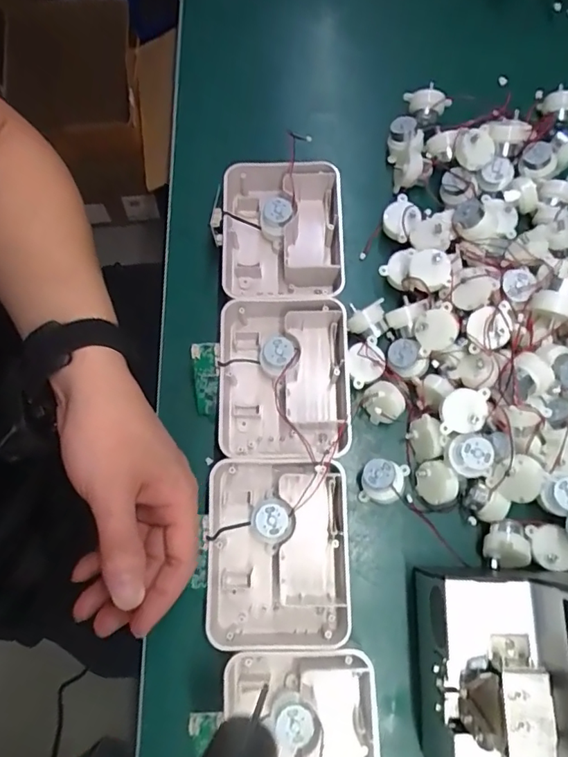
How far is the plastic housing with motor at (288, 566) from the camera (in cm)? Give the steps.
Endpoints: (277, 462), (277, 649)
Real size ≈ 13.8 cm
Size in the image = 649 − 462 = 187 px
Focal length ≈ 520 px
Depth = focal length × real size / size in the image = 520 × 13.8 / 187 = 38.4 cm
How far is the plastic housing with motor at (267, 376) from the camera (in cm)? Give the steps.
Endpoints: (284, 300), (284, 460)
Real size ≈ 12.9 cm
Size in the image = 460 − 300 = 160 px
Depth = focal length × real size / size in the image = 520 × 12.9 / 160 = 41.9 cm
